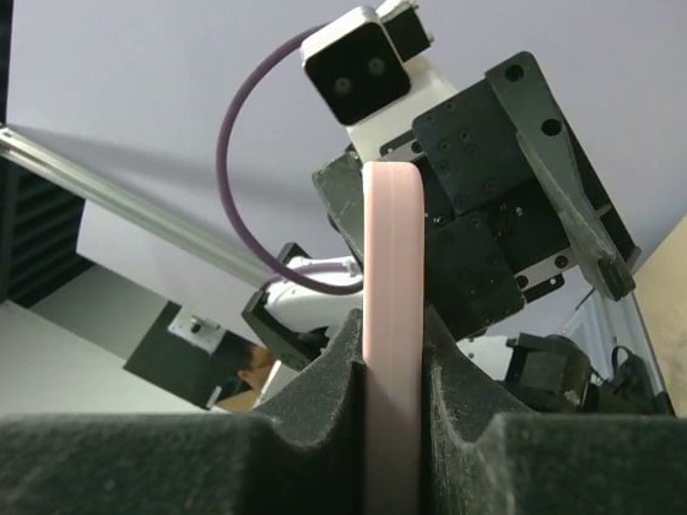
<question>Is the distance from the camera to the spot at (63, 336) smaller than the distance from the camera to the spot at (337, 374)?</question>
<answer>no</answer>
<question>how far apart the spot at (328, 83) and the spot at (541, 381)
In centimeters, please.</question>
<answer>33.2 centimetres</answer>
<question>Work out how far the spot at (195, 177) is from the camera's viewpoint. In centimeters, please.</question>
<answer>84.7 centimetres</answer>
<question>The spot at (286, 343) — depth, in centimeters?</question>
<answer>54.8 centimetres</answer>
<question>How far off is the spot at (328, 83) from whoever took this picture, in centimeters?</question>
<answer>25.6 centimetres</answer>
<question>Check whether the spot at (541, 381) lies at a greater depth than the spot at (312, 380).</question>
<answer>yes</answer>
